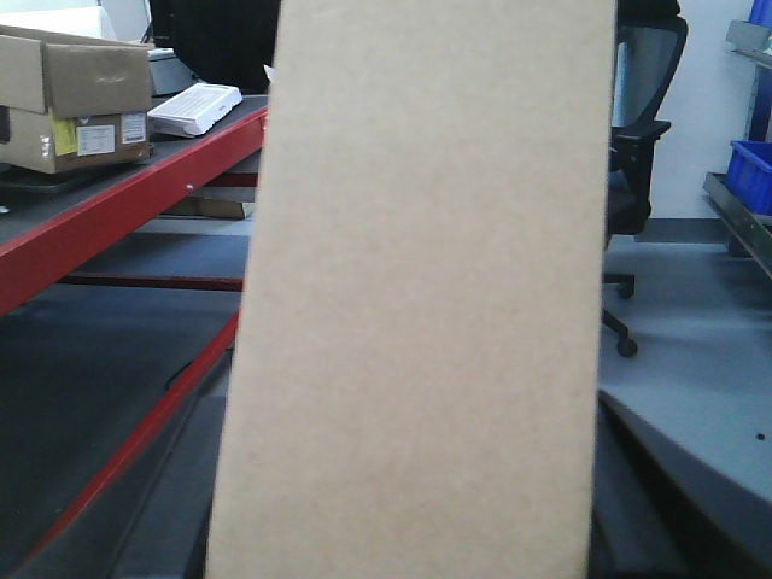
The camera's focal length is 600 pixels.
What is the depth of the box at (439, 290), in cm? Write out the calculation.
Physical span ≈ 4.7 cm
Edges: (246, 281), (600, 298)
Span in pixels = √((600 - 246)² + (298 - 281)²) = 354 px
Depth = focal length × physical span / span in pixels = 600 × 4.7 / 354 = 8.0 cm
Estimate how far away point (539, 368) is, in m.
0.077
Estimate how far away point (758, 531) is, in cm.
6.5
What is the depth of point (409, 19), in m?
0.084
